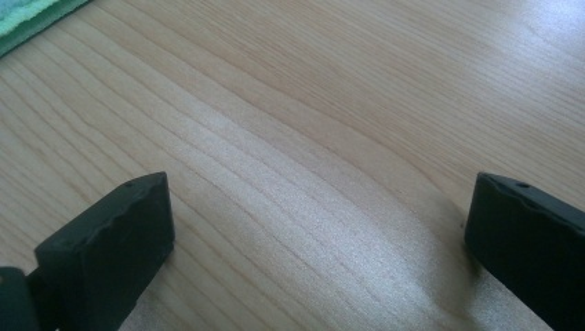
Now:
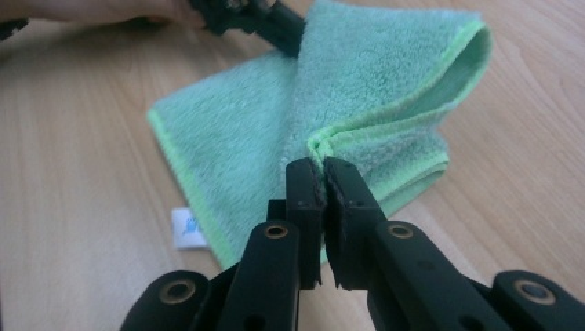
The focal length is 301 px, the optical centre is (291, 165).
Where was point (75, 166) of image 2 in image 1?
out of view
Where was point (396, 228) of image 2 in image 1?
on the gripper
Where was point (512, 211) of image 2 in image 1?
[201, 17]
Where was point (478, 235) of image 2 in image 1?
[165, 44]
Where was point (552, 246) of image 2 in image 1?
[238, 32]
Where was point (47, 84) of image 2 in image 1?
out of view
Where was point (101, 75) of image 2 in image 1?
out of view
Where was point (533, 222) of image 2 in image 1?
[221, 20]
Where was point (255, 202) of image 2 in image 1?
out of view
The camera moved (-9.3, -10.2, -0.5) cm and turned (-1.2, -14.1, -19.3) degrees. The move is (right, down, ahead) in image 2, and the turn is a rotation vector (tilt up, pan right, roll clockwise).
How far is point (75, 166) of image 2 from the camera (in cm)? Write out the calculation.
Match in image 1: out of view, so can't triangulate
Estimated depth ≈ 18.1 cm
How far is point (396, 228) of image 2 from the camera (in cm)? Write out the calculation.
Match in image 1: it moves with the camera, so can't triangulate
Estimated depth ≈ 7.0 cm
